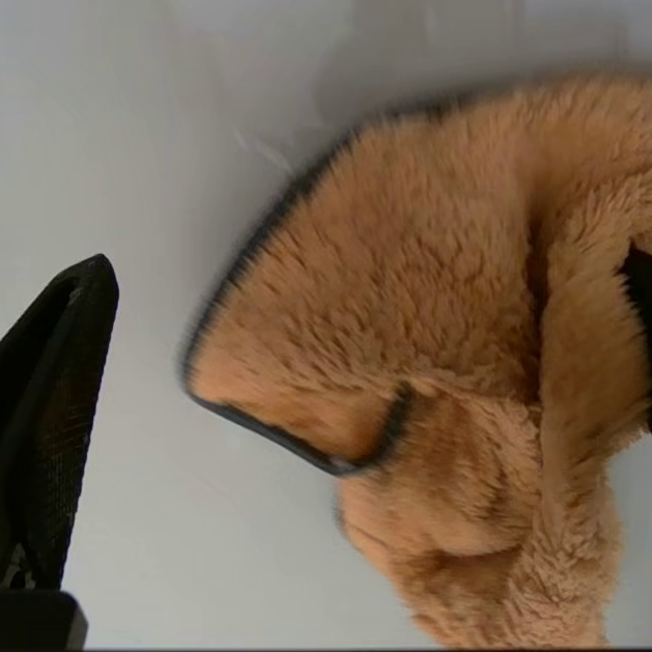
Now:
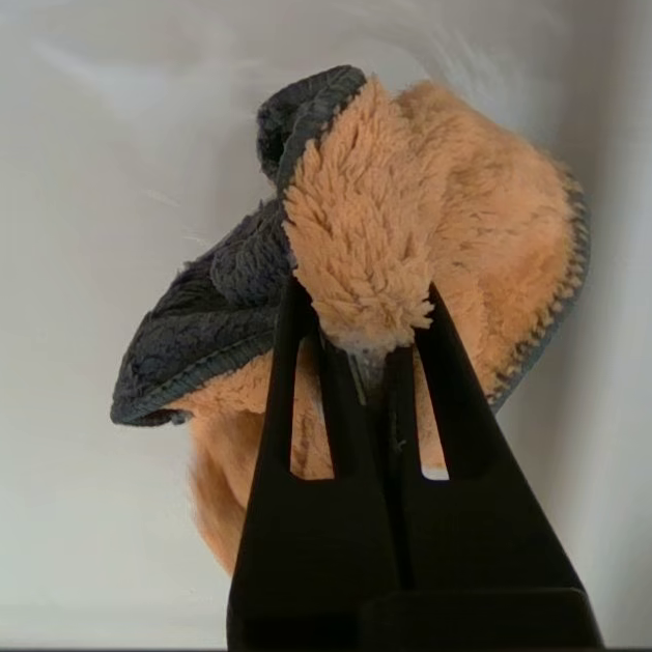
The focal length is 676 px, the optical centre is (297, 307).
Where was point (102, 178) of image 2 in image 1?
[184, 117]
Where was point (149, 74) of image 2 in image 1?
out of view
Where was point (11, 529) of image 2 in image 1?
[101, 577]
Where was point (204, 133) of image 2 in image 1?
[343, 33]
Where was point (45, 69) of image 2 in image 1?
out of view
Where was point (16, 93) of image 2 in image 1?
out of view
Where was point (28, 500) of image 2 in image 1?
[117, 547]
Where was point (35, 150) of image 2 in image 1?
[82, 77]
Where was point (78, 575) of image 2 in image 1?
[186, 634]
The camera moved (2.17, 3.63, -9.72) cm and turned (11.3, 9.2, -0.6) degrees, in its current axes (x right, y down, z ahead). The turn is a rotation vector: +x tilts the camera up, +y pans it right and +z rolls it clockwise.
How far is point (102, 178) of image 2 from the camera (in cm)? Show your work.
In image 1: (184, 117)
Lens distortion: small
Corrected for the turn = (184, 117) rotated by (-11.3, -9.2, 0.6) degrees = (76, 249)
Parallax in y = 249 − 178 = 71 px
Pixels from centre = 249 − 307 = -58 px
Depth = (focal length × move down − pixels from centre × move ahead) / parallax = (676 × 3.63 − (-58) × (-9.72)) / 71 = (2453.88 − 563.76) / 71 = 1890.12 / 71 = 26.6 cm
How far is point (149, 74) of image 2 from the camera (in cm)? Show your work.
In image 1: out of view, so can't triangulate
Depth ≈ 26.6 cm
